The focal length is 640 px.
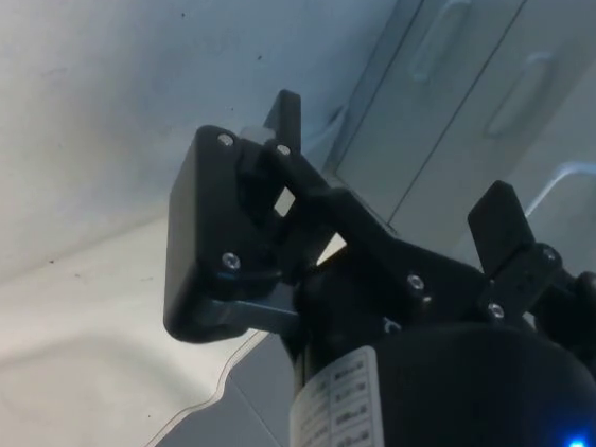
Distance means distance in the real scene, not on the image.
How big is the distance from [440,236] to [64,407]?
1.304ft

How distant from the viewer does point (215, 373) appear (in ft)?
2.572

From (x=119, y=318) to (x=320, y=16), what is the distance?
316 mm

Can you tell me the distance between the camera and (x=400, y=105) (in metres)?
0.540

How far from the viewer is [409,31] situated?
0.516m

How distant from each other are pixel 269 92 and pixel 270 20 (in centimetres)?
6.3

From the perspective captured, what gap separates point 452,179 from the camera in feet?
1.690

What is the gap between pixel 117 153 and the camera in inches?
17.67

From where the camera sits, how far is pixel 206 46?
1.422ft

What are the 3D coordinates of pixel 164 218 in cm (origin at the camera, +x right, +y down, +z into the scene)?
(-10.8, -0.4, 52.5)

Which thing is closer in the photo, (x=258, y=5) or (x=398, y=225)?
(x=258, y=5)

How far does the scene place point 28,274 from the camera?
1.558 feet

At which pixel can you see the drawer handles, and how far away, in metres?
(439, 40), 0.502 metres

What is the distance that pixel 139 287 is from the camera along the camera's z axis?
57.3 centimetres

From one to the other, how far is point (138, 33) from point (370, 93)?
9.07 inches

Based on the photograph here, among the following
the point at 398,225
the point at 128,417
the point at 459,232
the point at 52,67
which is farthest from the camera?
the point at 128,417

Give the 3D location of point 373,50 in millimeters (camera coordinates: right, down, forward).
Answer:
(64, -145, 547)

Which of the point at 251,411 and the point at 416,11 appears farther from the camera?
the point at 251,411
